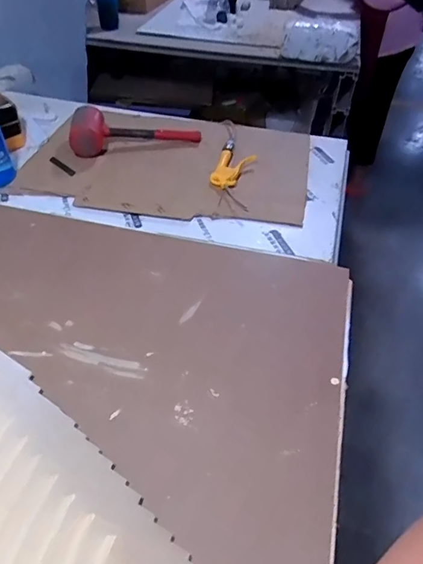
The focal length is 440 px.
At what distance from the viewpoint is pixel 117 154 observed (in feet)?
3.53

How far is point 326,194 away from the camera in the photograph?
3.202 feet

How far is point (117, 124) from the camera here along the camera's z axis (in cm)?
113.8

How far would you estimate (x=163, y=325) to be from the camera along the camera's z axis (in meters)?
0.66

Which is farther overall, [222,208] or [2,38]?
[2,38]

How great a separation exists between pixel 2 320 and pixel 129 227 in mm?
294

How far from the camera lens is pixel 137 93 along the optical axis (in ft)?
6.78

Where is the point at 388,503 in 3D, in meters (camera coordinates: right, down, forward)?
(0.514, 0.642, 1.271)

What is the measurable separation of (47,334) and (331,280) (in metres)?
0.46

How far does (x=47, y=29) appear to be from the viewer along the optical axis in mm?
1654

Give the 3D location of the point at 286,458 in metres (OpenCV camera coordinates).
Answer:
(0.091, 0.214, 0.531)

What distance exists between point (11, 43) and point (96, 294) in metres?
1.48

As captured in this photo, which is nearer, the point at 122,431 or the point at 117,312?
the point at 122,431

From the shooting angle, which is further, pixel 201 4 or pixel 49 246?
pixel 201 4

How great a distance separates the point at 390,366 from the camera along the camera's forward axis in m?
1.87

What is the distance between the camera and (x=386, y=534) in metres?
1.22

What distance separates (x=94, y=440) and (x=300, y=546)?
0.892 feet

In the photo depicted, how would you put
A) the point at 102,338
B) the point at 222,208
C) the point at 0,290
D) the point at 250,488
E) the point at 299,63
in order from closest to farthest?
the point at 250,488 < the point at 102,338 < the point at 0,290 < the point at 222,208 < the point at 299,63

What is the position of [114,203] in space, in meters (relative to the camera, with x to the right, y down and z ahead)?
(-0.205, -0.165, 0.925)

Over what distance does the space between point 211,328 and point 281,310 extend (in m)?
0.11

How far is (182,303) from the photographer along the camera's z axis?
27.28 inches

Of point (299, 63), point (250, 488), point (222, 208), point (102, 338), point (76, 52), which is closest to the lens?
point (250, 488)

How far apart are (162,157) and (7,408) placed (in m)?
0.77
